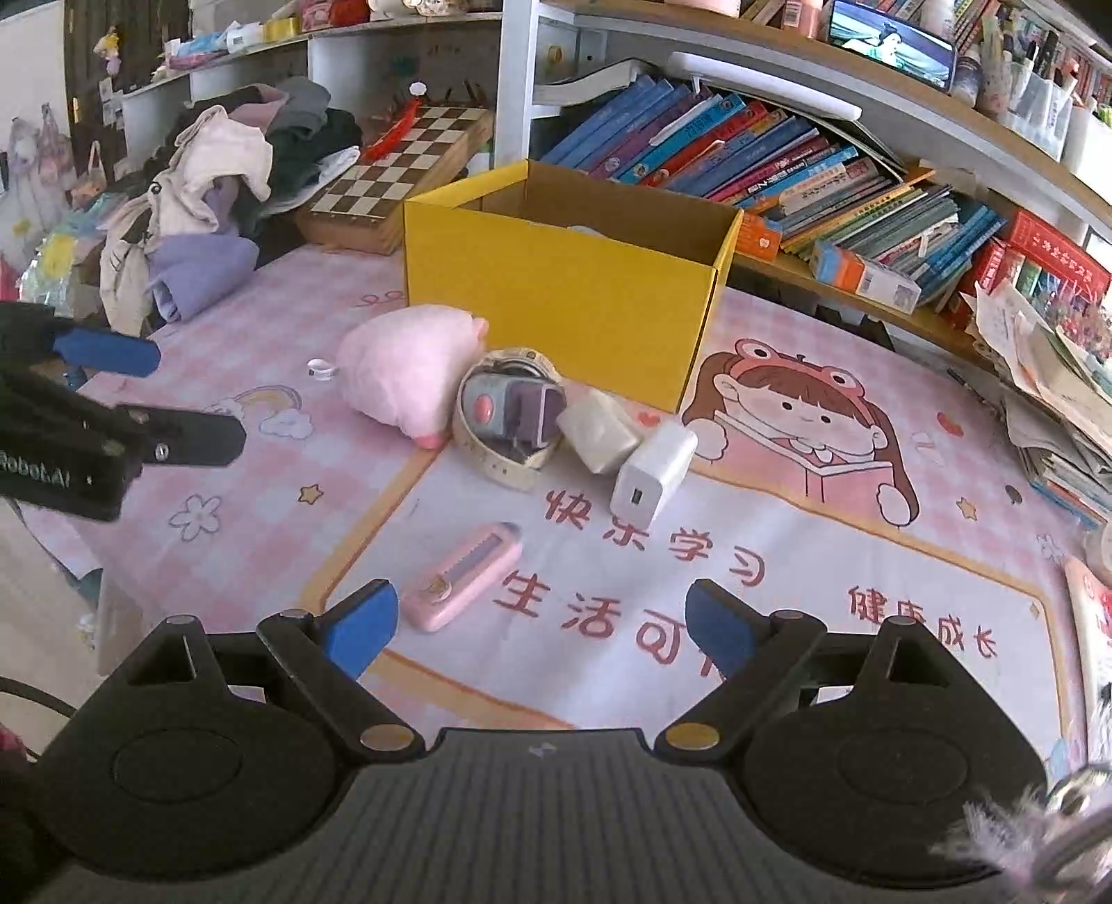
Q1. If the cream block at (600, 430) were pushed straight toward the pink plush toy, which way would it move from the camera's view, left or right?
(A) right (B) left
A1. B

Q2. If the cream block at (600, 430) and the pink plush toy swapped places, would the cream block at (600, 430) end up farther right in the picture?
(A) yes (B) no
A2. B

